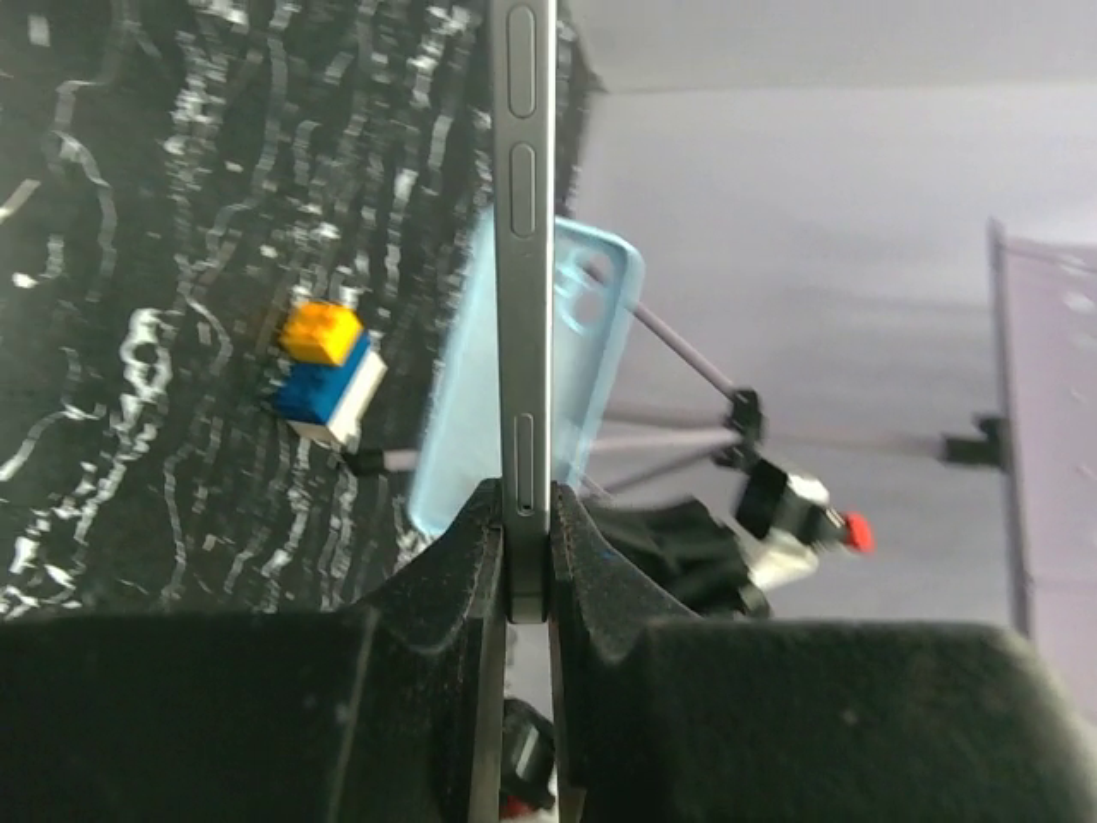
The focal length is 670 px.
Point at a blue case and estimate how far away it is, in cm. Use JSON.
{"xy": [458, 455], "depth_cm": 30.0}
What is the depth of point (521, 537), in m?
0.117
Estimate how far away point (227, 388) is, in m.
0.365
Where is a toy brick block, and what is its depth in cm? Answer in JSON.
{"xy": [321, 333], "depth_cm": 39.3}
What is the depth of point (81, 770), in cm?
2.9
